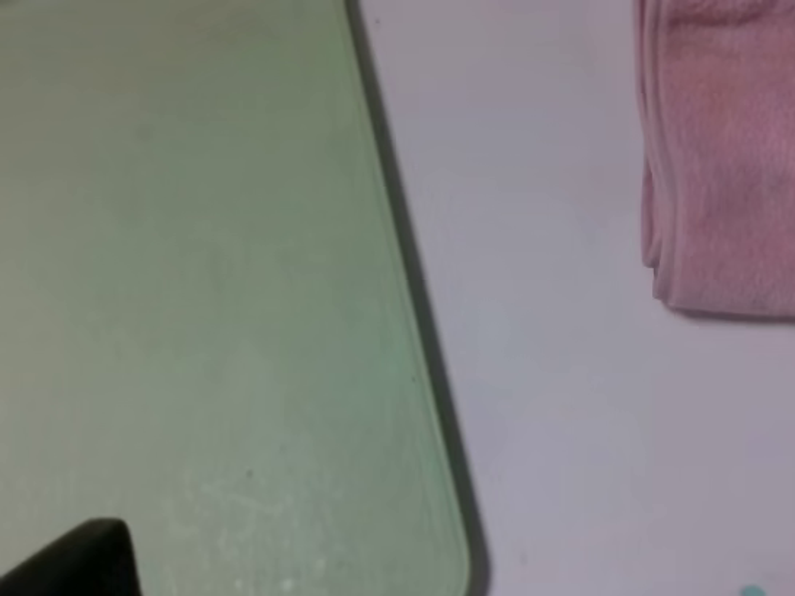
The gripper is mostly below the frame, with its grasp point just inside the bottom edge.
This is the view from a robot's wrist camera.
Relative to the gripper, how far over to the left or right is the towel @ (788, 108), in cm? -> Right 12.0 cm.
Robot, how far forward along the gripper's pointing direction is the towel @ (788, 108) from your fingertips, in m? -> 0.252 m.
